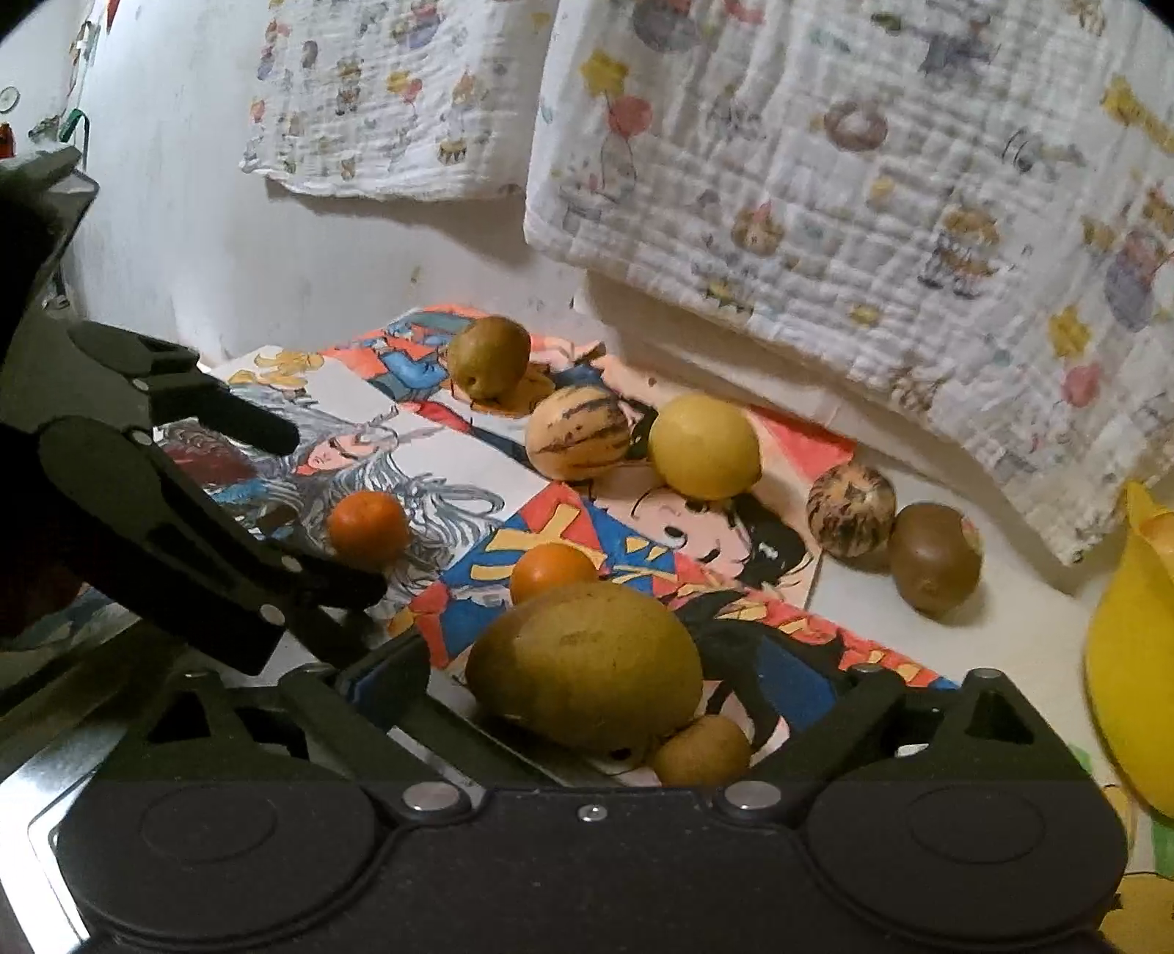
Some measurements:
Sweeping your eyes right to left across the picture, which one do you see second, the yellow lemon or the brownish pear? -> The brownish pear
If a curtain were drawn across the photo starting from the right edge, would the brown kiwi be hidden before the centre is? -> Yes
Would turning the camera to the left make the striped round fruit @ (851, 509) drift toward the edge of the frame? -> Yes
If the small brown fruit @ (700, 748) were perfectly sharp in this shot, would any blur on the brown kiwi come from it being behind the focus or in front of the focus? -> Behind the focus
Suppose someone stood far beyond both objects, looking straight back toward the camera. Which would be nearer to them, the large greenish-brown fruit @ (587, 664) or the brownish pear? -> The brownish pear
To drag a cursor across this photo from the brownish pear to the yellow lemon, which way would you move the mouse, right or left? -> Right
